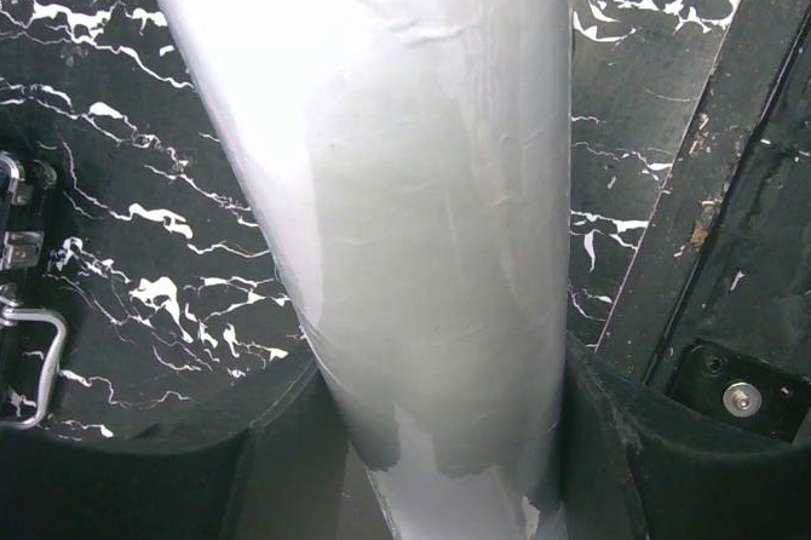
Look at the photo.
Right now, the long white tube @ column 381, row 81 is 0.10 meters from the gripper tips.
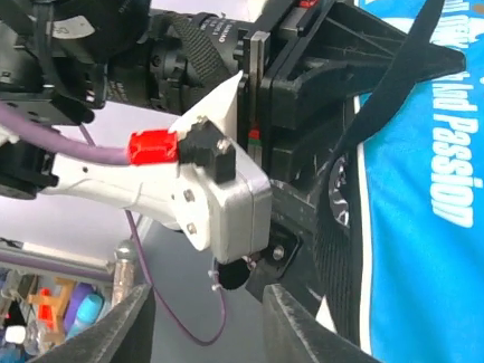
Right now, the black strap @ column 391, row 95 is 0.17 meters from the gripper tips.
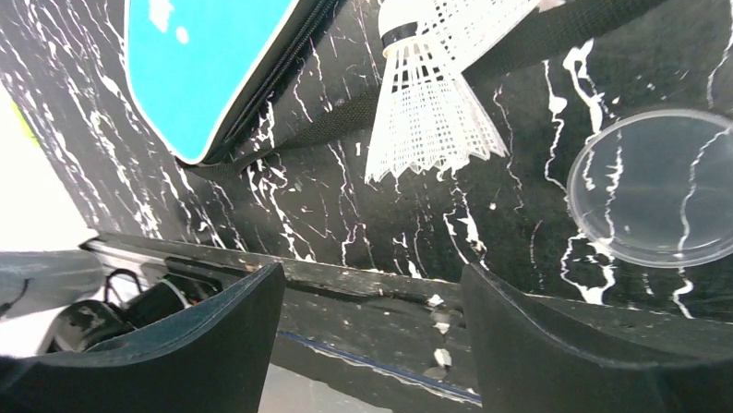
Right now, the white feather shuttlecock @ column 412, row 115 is 0.07 meters from the gripper tips.
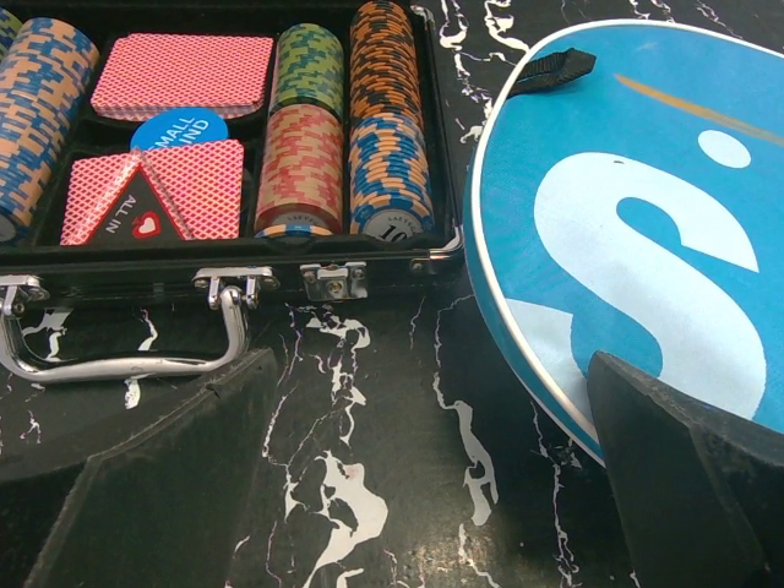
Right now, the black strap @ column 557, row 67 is 0.13 meters from the gripper tips.
